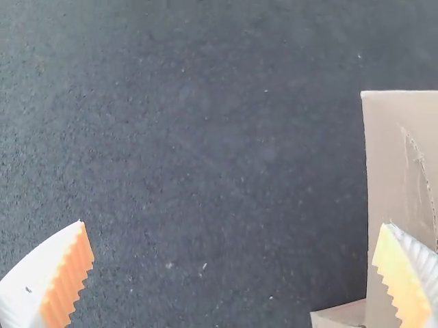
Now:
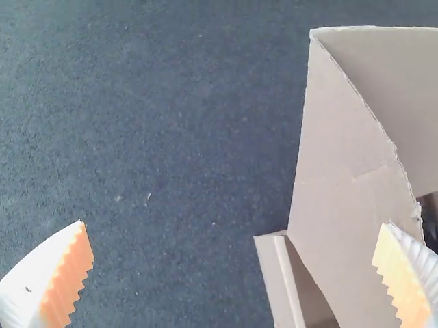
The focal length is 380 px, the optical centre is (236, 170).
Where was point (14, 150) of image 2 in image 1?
[48, 196]
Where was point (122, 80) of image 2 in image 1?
[178, 133]
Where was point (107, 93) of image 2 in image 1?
[160, 145]
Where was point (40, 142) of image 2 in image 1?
[80, 191]
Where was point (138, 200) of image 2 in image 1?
[192, 269]
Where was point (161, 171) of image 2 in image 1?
[218, 240]
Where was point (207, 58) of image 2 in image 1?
[273, 117]
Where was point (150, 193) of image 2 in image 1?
[205, 263]
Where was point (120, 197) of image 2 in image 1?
[171, 264]
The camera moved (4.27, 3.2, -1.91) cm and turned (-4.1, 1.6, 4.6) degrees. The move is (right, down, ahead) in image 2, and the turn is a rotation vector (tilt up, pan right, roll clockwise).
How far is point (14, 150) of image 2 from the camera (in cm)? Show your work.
In image 1: (48, 196)
Lens distortion: too large to triangulate
Depth ≈ 28.9 cm
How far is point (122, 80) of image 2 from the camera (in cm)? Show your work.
In image 1: (178, 133)
Lens distortion: too large to triangulate
Depth ≈ 31.2 cm
